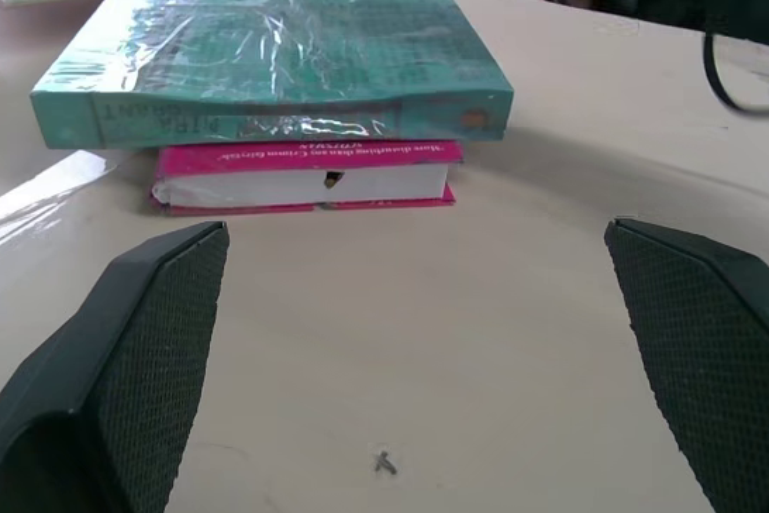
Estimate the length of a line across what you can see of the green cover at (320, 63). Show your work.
True span ≈ 23.5 cm
Opposite edges: (49, 70), (494, 59)
Apparent span = sqrt((494 - 49)^2 + (70 - 59)^2) = 445 px
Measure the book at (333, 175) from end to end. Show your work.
True span ≈ 14.7 cm
Opposite edges: (156, 179), (446, 174)
Apparent span = sqrt((446 - 156)^2 + (179 - 174)^2) = 290 px
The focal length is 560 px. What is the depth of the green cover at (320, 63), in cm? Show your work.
Distance from the camera = focal length * true span / apparent span = 560 * 23.5 / 445 = 29.6 cm
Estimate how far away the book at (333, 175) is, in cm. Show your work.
Distance from the camera = focal length * true span / apparent span = 560 * 14.7 / 290 = 28.4 cm
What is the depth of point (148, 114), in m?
0.265
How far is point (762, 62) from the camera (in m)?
0.528
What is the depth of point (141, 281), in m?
0.072
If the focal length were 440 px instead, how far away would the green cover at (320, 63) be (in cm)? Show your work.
Distance from the camera = focal length * true span / apparent span = 440 * 23.5 / 445 = 23.2 cm
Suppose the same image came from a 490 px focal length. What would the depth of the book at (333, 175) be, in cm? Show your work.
Distance from the camera = focal length * true span / apparent span = 490 * 14.7 / 290 = 24.8 cm
